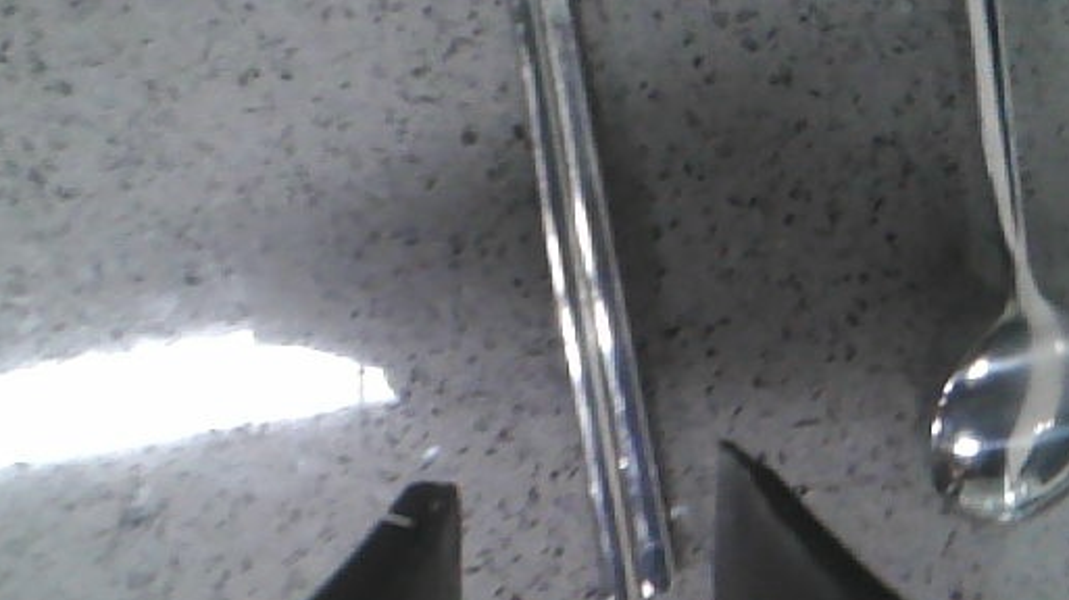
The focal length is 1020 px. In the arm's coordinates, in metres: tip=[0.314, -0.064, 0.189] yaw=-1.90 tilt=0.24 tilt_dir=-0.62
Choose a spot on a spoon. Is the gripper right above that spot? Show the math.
Spoon: at (1024, 411)
Going straight down, the gripper lands at: (567, 389)
Offset right in the image ≈ 0.088 m
Offset up in the image ≈ -0.008 m
Image right, in the arm's axes = (cos(yaw), sin(yaw)) = (cos(-1.90), sin(-1.90)) = (-0.323, -0.946)
Image up, in the arm's axes = (-sin(yaw), cos(yaw)) = (0.946, -0.323)
Move = offset right × image right + offset up × image up = 0.088 × (-0.323, -0.946) + (-0.008) × (0.946, -0.323) = (-0.036, -0.081) m
New position = tip + move = (0.314, -0.064) + (-0.036, -0.081) = (0.278, -0.145) m
Distance to move = √((-0.036)² + (-0.081)²) = 0.089 m
Lined up (within 0.02 m)? 0.089 ≥ 0.02, so no
